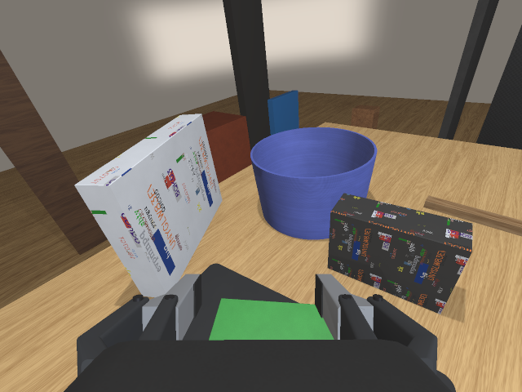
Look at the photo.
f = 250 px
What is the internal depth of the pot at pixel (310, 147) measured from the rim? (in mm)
119

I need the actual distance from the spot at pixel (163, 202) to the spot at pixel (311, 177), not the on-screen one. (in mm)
208

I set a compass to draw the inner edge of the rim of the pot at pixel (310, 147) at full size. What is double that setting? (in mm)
205

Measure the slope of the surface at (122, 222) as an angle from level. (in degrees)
90

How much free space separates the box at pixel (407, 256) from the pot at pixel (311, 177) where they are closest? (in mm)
18

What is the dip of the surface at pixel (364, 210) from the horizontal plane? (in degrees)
0

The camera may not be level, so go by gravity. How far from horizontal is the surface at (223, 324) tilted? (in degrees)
0

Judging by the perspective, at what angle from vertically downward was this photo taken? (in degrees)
57

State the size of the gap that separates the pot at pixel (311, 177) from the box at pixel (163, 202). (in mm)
87

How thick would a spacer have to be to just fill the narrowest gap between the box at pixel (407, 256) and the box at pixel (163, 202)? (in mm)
221

